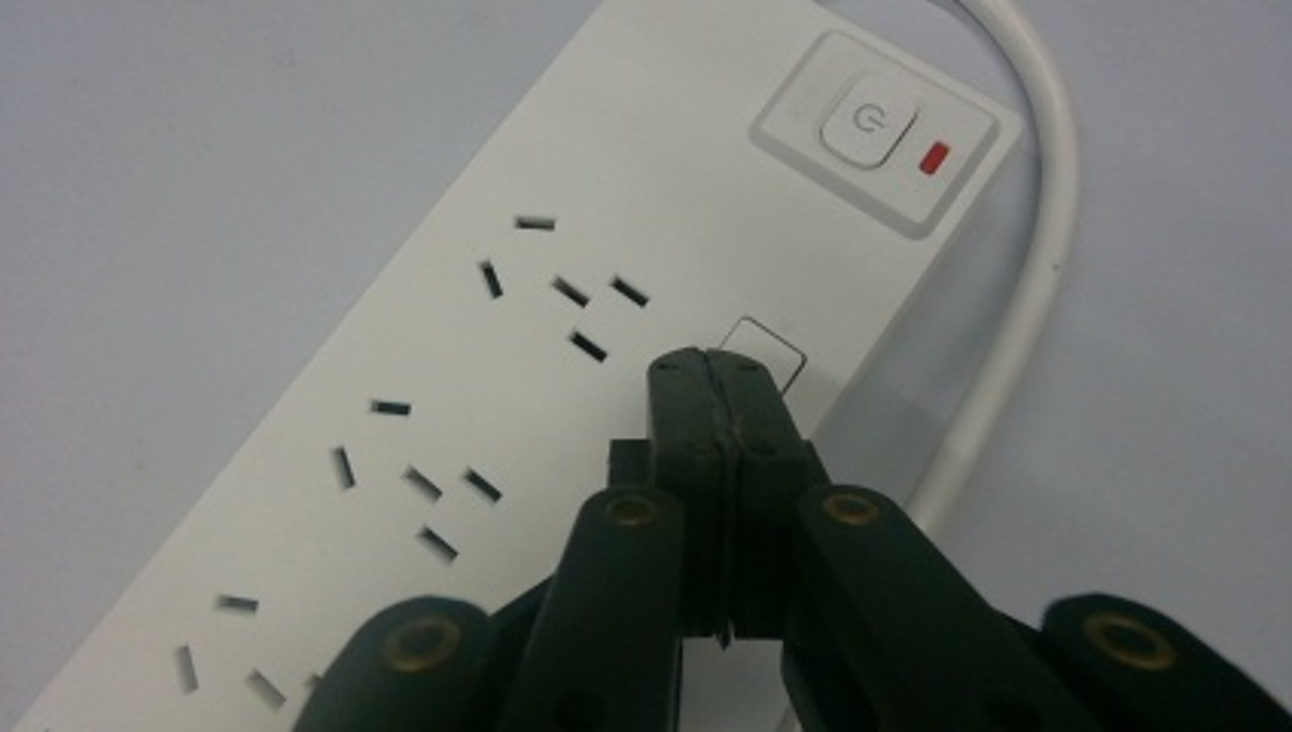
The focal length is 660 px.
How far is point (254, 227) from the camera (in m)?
0.164
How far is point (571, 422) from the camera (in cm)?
11.9
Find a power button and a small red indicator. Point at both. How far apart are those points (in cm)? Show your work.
Power button: at (866, 123), depth ≈ 12.2 cm
Small red indicator: at (940, 150), depth ≈ 12.0 cm
Difference across the image ≈ 1.4 cm
Depth difference = 12.2 − 12.0 = 0.2 cm
Total distance = √(difference across the image² + depth difference²) = √(1.4² + 0.2²) = 1.4 cm
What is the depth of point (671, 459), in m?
0.077
